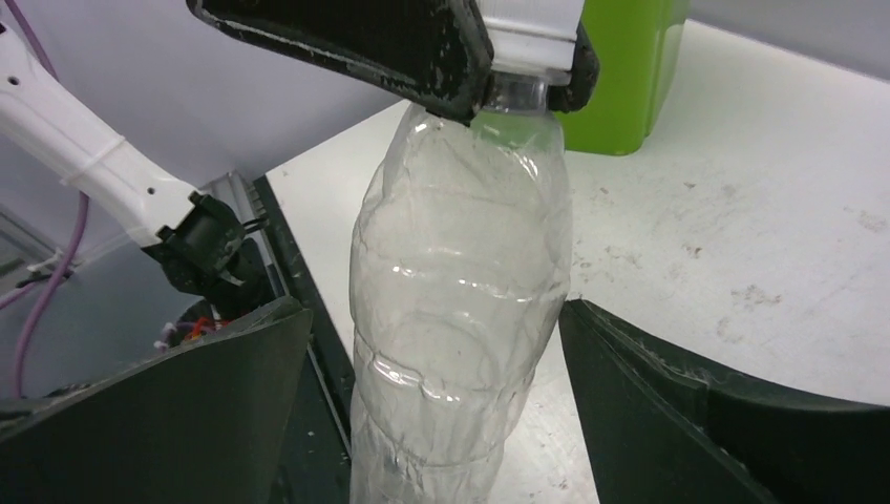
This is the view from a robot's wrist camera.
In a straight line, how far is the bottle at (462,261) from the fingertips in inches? ~1.6 inches.
